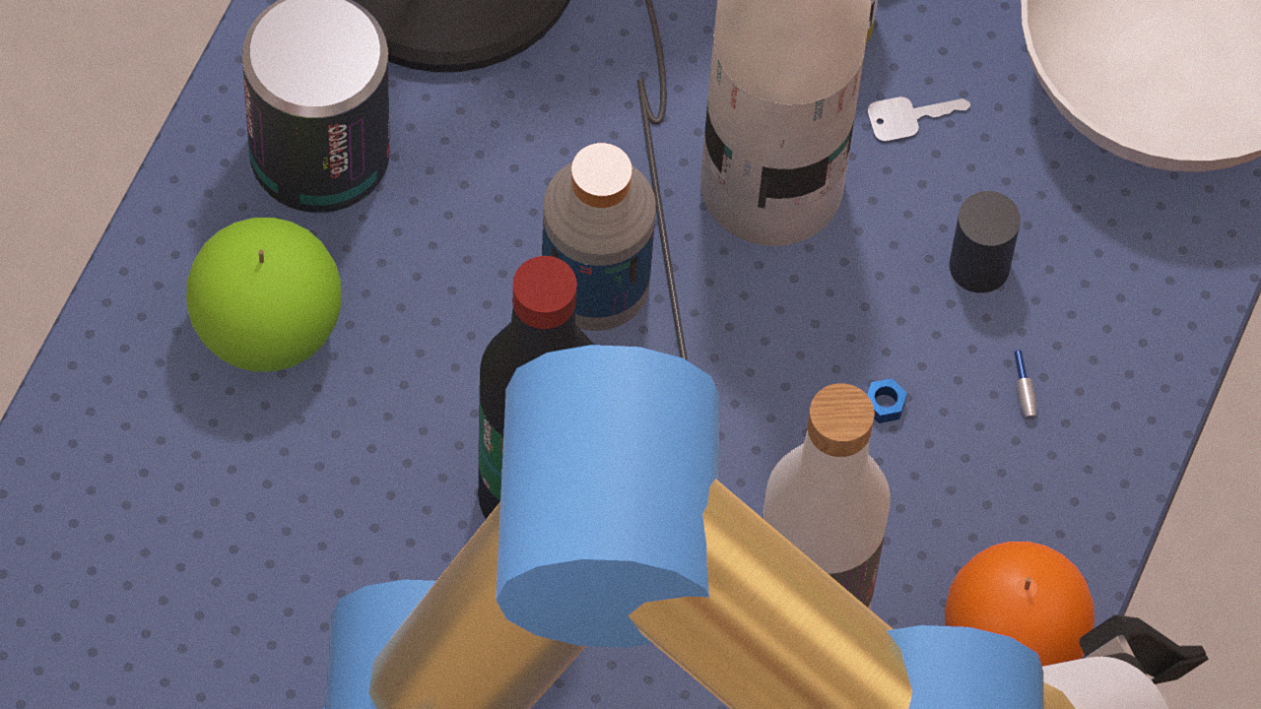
The photo places the key seen at [906, 117] at a depth of 9 feet.
The cylinder seen at [984, 241] is at a depth of 8 feet.
The depth of the can seen at [317, 102] is 8 feet.
Seen from the camera, pixel [294, 270] lies at a depth of 8 feet.
The distance of the key seen at [906, 117] from the can seen at [317, 102] is about 1 foot.
Looking through the camera, pixel [57, 678] is about 8 feet away.
